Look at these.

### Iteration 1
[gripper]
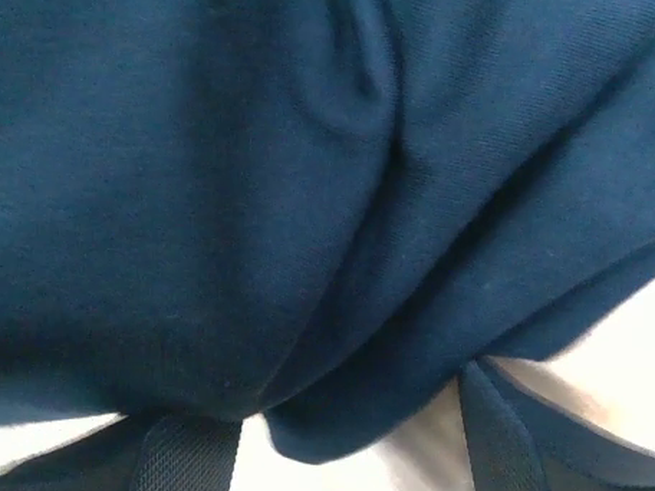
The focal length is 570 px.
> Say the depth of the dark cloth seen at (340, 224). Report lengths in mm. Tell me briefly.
Approximately 109 mm.

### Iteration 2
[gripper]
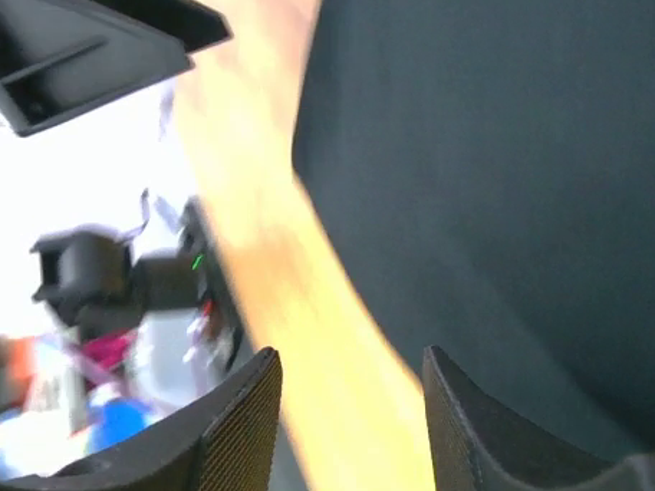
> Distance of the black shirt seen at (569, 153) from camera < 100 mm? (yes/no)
no
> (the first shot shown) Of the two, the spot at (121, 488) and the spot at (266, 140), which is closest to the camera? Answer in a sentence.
The spot at (121, 488) is closest.
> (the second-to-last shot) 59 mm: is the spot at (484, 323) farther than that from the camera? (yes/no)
yes
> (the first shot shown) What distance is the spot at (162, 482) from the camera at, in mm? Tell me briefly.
Depth: 87 mm.
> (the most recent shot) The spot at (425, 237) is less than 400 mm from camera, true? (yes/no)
yes
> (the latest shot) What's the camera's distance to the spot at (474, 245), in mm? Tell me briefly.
Maybe 218 mm.
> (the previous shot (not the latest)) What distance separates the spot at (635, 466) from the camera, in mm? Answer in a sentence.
I'd say 67 mm.
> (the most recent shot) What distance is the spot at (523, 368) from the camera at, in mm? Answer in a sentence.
That's 197 mm.
